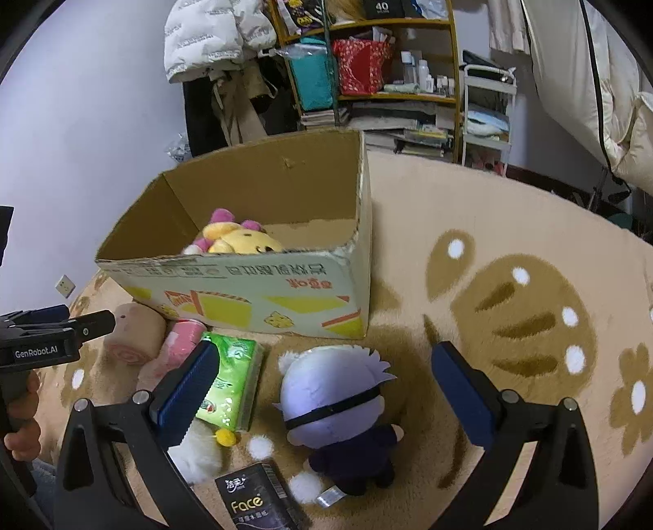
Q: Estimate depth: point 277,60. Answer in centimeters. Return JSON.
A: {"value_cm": 86.4}
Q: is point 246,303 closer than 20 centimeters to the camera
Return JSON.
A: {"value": true}
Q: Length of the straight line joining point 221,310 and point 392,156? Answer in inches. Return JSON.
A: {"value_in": 14.4}
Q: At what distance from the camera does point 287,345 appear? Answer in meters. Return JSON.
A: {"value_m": 0.203}
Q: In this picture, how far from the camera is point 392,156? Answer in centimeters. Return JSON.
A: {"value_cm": 39.4}
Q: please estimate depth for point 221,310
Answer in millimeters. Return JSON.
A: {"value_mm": 186}
